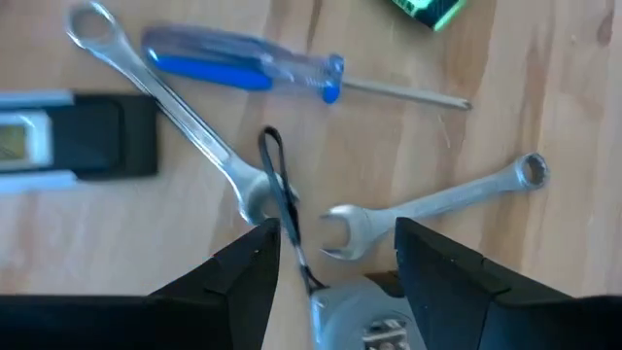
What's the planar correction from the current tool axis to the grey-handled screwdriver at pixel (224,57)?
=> left: 5.1 centimetres, up: 5.8 centimetres
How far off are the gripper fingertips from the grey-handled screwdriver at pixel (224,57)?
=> 9.6 centimetres
